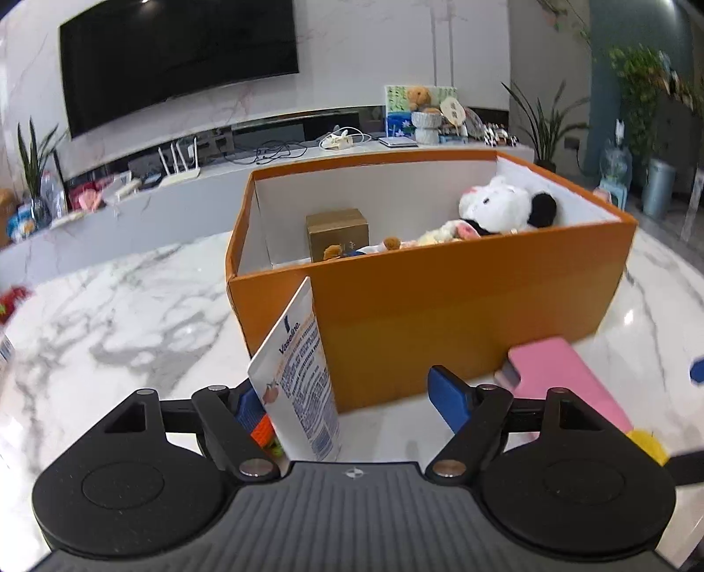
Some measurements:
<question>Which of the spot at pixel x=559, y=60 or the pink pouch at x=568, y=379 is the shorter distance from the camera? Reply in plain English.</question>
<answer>That would be the pink pouch at x=568, y=379.</answer>
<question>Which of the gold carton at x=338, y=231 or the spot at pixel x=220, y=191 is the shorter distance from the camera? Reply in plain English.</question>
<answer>That would be the gold carton at x=338, y=231.</answer>
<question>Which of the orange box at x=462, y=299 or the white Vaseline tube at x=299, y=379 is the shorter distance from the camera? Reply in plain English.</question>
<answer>That would be the white Vaseline tube.</answer>
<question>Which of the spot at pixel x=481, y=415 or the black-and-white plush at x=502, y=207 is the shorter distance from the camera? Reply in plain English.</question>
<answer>That would be the spot at pixel x=481, y=415.</answer>
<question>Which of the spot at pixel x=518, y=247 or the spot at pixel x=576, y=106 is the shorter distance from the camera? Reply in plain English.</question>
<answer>That would be the spot at pixel x=518, y=247.</answer>
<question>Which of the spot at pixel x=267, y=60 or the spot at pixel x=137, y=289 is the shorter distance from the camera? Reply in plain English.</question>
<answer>That would be the spot at pixel x=137, y=289.</answer>
